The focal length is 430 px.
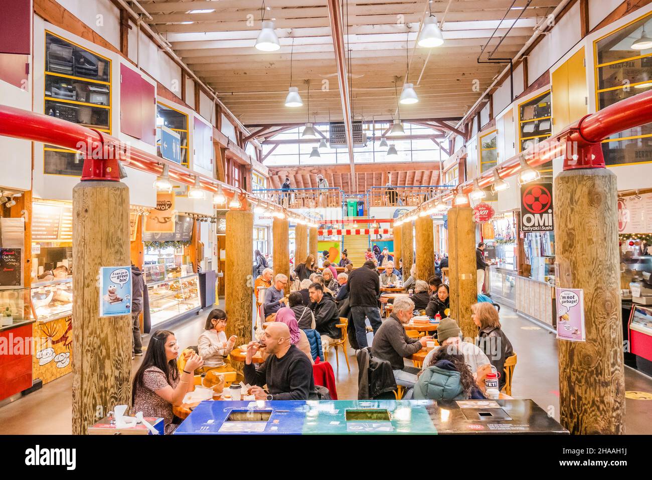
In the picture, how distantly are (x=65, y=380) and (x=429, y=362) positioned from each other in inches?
232

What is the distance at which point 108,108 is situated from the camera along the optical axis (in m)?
7.55

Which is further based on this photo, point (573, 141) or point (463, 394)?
point (463, 394)

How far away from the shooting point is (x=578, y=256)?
9.39ft

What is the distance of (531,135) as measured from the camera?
1016 centimetres

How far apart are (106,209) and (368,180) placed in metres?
27.3

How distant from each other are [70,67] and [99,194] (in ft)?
17.0

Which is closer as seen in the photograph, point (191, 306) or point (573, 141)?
point (573, 141)

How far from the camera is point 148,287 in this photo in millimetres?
9758

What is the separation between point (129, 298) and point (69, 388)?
420 cm

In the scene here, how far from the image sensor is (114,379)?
10.1 feet

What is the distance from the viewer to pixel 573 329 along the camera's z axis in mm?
2842

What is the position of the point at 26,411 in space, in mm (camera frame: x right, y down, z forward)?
(-3758, 2148, 5391)

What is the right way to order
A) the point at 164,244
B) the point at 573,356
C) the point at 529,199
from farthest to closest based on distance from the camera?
the point at 164,244, the point at 529,199, the point at 573,356

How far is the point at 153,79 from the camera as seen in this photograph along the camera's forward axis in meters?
9.45

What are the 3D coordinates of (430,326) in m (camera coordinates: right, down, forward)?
(1.57, 1.31, 6.48)

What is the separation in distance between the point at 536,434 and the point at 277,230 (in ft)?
31.4

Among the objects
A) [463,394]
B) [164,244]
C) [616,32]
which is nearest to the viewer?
[463,394]

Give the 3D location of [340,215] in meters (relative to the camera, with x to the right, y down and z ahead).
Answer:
(0.64, -1.08, 19.30)

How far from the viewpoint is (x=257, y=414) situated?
2.72 m

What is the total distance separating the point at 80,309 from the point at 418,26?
29.6ft

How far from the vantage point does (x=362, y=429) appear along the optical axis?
2441mm

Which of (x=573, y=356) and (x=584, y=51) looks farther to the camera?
(x=584, y=51)
